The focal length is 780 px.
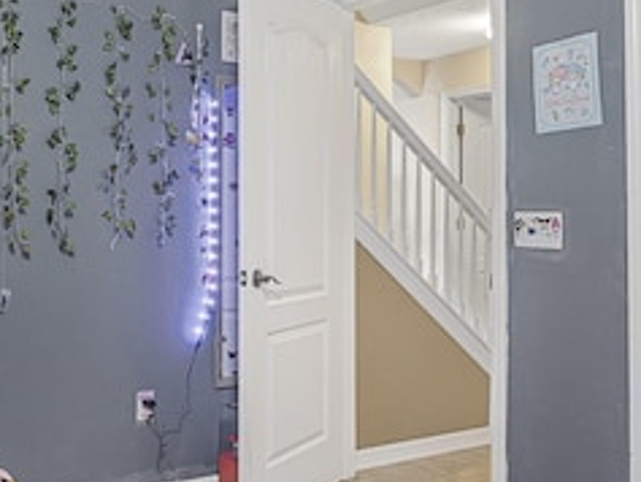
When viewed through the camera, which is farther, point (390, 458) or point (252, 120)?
point (390, 458)

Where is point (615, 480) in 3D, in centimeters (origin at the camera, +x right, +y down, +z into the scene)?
(85, 72, 265)

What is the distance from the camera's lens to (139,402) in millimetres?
3051

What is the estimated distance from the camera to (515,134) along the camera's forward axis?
9.53 feet

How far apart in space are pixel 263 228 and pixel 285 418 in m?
0.76

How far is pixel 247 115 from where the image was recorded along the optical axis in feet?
9.47

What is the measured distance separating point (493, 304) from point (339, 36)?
129 cm

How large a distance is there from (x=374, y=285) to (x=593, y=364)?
1.40 meters

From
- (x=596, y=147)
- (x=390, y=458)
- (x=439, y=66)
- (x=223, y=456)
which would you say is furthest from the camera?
(x=439, y=66)

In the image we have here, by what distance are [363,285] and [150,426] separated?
4.32 feet

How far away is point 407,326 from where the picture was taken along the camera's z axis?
4.12 metres

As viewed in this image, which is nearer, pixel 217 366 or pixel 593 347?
pixel 593 347

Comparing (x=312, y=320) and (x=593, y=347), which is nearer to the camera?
(x=593, y=347)

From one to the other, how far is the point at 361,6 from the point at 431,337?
1715 mm

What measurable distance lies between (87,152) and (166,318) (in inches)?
29.4

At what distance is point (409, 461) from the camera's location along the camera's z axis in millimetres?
4054

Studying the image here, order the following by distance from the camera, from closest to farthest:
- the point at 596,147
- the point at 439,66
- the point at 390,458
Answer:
the point at 596,147
the point at 390,458
the point at 439,66

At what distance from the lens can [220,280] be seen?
327 cm

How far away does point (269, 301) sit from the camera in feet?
9.74

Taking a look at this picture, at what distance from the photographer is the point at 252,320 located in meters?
2.89

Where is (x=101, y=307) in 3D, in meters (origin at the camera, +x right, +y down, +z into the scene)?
(-0.86, 0.26, 2.94)

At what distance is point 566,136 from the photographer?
2.76m

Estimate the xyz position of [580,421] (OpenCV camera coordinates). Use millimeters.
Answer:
(780, 567, 2737)
